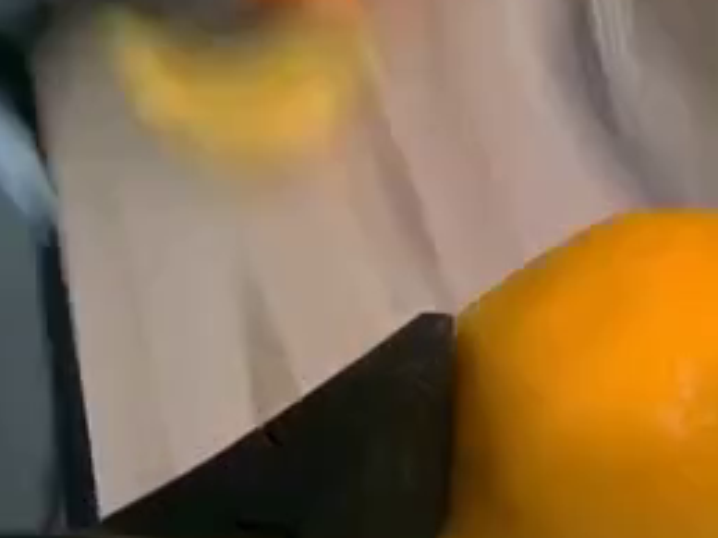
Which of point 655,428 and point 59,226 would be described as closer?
point 655,428

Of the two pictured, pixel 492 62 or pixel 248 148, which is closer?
pixel 492 62

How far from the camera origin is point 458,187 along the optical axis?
432 mm

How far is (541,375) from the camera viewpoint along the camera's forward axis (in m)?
0.088

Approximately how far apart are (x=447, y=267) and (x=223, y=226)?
155 mm

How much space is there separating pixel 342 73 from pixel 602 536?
1.400 ft

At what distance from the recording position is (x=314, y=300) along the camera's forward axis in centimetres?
46.8

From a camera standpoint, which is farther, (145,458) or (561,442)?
(145,458)

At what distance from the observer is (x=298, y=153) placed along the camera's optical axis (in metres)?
0.507

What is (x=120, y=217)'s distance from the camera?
583mm

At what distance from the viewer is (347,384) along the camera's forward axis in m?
0.087

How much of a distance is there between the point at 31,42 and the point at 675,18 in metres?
0.463

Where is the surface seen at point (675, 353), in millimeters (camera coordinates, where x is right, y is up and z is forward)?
(30, -8, 83)

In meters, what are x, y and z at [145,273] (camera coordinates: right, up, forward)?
(-0.115, -0.001, 0.553)

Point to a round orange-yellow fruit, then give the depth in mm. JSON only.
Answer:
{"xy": [672, 439], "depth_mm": 81}

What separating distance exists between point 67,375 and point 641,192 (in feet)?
1.155

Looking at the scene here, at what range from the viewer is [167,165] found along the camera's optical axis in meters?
0.571

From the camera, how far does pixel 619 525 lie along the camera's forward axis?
0.083 m
